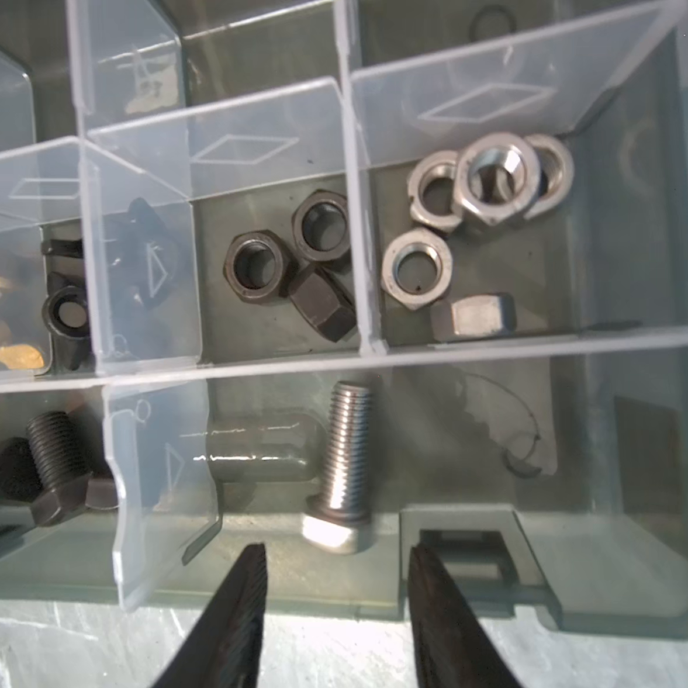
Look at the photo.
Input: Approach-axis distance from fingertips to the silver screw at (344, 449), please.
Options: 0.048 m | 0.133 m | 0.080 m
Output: 0.048 m
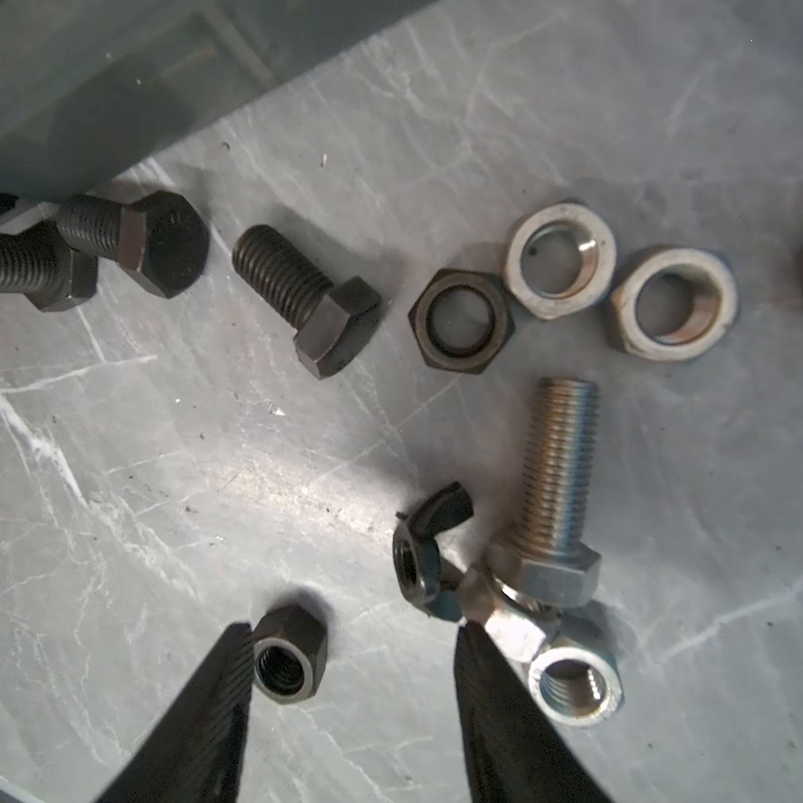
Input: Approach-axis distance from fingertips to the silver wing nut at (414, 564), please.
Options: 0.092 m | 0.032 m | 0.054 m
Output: 0.032 m
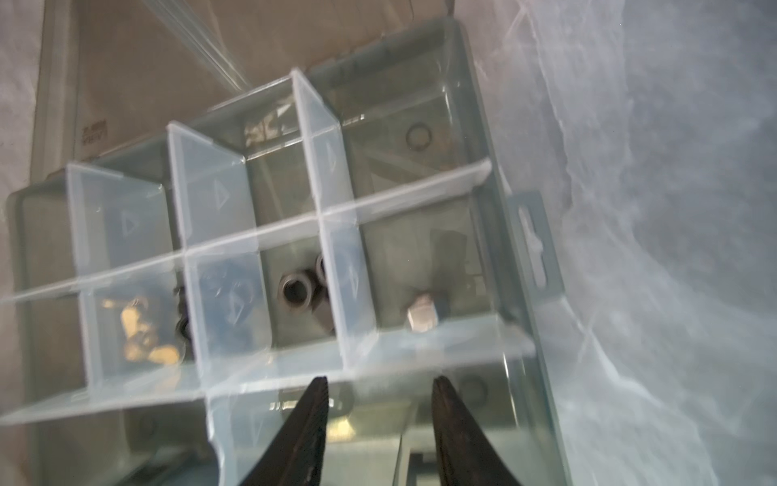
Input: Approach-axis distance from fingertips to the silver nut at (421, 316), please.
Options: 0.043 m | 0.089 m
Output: 0.043 m
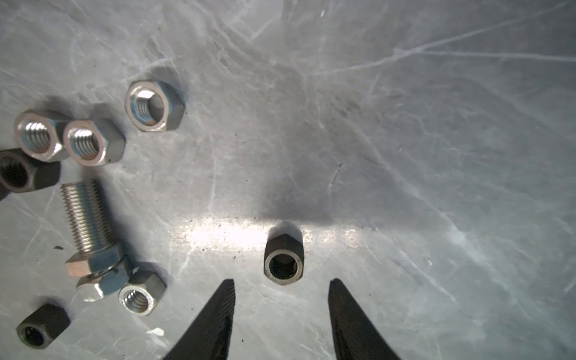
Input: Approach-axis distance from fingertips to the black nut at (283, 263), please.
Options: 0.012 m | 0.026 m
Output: 0.026 m
